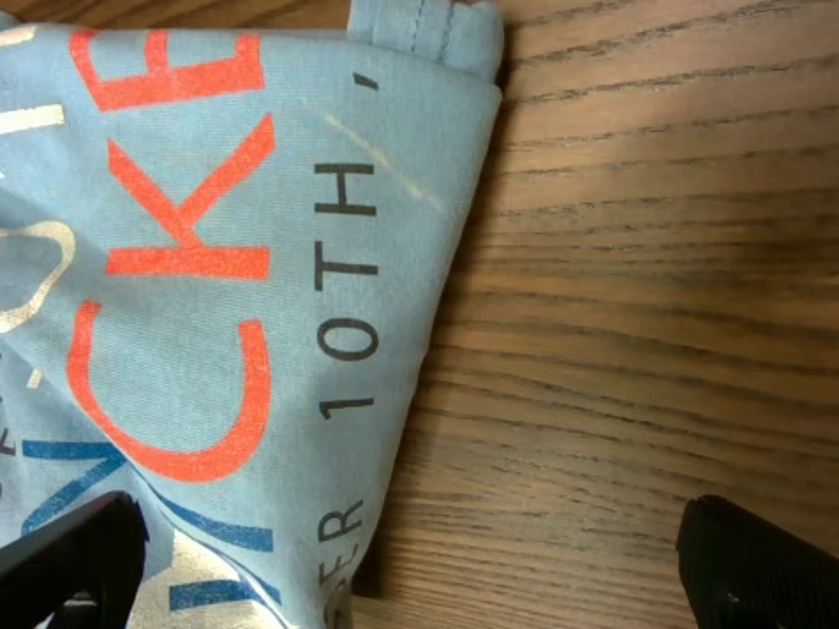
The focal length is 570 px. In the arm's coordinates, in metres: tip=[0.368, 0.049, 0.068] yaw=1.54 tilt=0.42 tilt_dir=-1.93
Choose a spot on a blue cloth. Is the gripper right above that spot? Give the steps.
Blue cloth: at (159, 203)
Spot straight below the gripper: (518, 361)
Offset right in the image ≈ -0.099 m
Offset up in the image ≈ 0.043 m
Image right, in the arm's axes = (cos(yaw), sin(yaw)) = (cos(1.54), sin(1.54)) = (0.031, 1.000)
Image up, in the arm's axes = (-sin(yaw), cos(yaw)) = (-1.000, 0.031)
Move = offset right × image right + offset up × image up = -0.099 × (0.031, 1.000) + 0.043 × (-1.000, 0.031) = (-0.046, -0.098) m
Target = tip + move = (0.368, 0.049) + (-0.046, -0.098) = (0.322, -0.049) m
Length of the move = √((-0.046)² + (-0.098)²) = 0.108 m
Lined up (within 0.02 m)? 0.108 ≥ 0.02, so no
